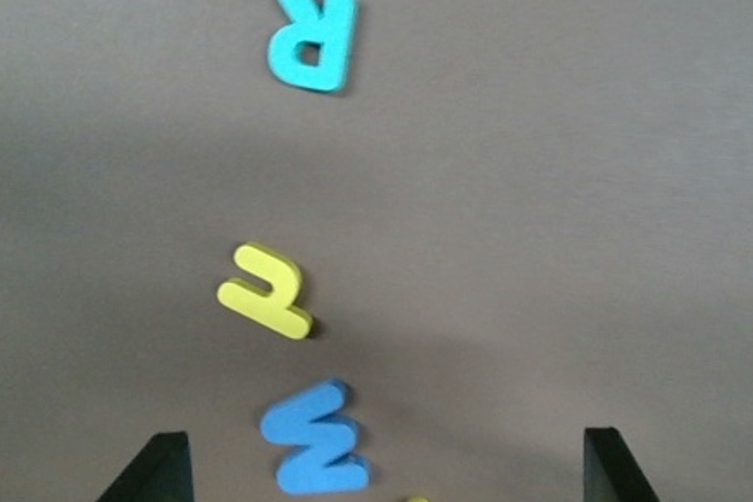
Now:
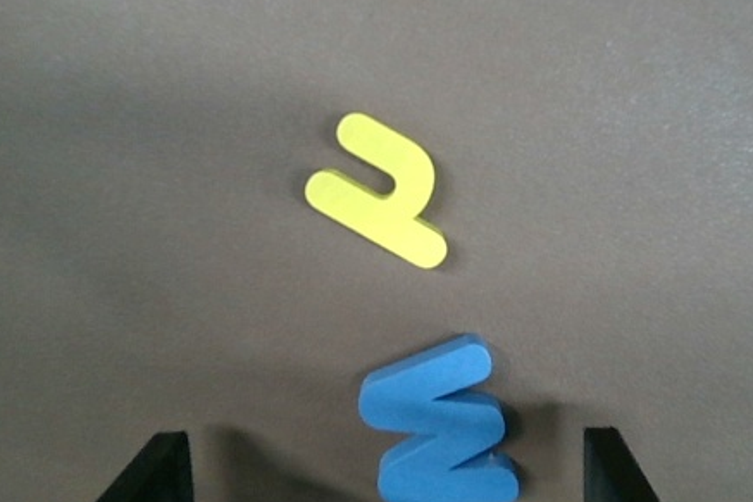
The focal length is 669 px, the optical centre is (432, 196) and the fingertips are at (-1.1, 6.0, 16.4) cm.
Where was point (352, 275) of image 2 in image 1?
[251, 345]
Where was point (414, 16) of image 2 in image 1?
[280, 178]
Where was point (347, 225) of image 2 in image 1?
[243, 314]
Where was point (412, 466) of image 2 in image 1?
[299, 467]
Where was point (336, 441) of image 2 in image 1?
[245, 453]
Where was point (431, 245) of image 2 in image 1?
[299, 325]
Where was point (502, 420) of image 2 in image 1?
[354, 433]
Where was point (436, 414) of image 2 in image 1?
[311, 432]
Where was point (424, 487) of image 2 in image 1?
[308, 480]
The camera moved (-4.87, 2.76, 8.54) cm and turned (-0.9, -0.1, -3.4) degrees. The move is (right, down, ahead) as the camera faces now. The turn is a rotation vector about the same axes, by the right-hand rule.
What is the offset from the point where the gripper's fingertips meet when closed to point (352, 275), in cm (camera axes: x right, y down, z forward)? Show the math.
In image 1: (251, 345)
Lens distortion: small
With the camera's turn undone = (251, 345) rotated by (0.9, 0.1, 3.4) degrees = (245, 323)
Shift in x = 245 - 352 = -107 px
Pixels from centre = 245 - 432 = -187 px
Depth = (focal length * move right - pixels from centre * move ahead) / shift = (669 * (-4.87) - (-187) * 8.54) / (-107) = (-3258.03 - (-1596.98)) / (-107) = -1661.05 / (-107) = 15.5 cm
Right of the camera = (x - centre x) * depth / focal length = (352 - 432) * 15.5 / 669 = -1.9 cm
Down from the camera = (y - centre y) * depth / focal length = (275 - 196) * 15.5 / 669 = 1.8 cm
Offset = (right, down, depth) - fingertips = (-1.9, 1.8, 15.5) - (-1.1, 6.0, 16.4) = (-0.8, -4.2, -0.9) cm
Between the fingers? no
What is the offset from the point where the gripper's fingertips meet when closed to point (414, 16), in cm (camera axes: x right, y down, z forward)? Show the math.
In image 1: (280, 178)
Lens distortion: small
With the camera's turn undone = (280, 178) rotated by (0.9, 0.1, 3.4) degrees = (283, 159)
Shift in y = 159 - 16 = 143 px
Pixels from centre = 159 - 196 = -37 px
Depth = (focal length * move down - pixels from centre * move ahead) / shift = (669 * 2.76 - (-37) * 8.54) / 143 = (1846.44 - (-315.98)) / 143 = 2162.42 / 143 = 15.1 cm
Right of the camera = (x - centre x) * depth / focal length = (414 - 432) * 15.1 / 669 = -0.4 cm
Down from the camera = (y - centre y) * depth / focal length = (16 - 196) * 15.1 / 669 = -4.1 cm
Offset = (right, down, depth) - fingertips = (-0.4, -4.1, 15.1) - (-1.1, 6.0, 16.4) = (0.7, -10.1, -1.3) cm
Between the fingers? no
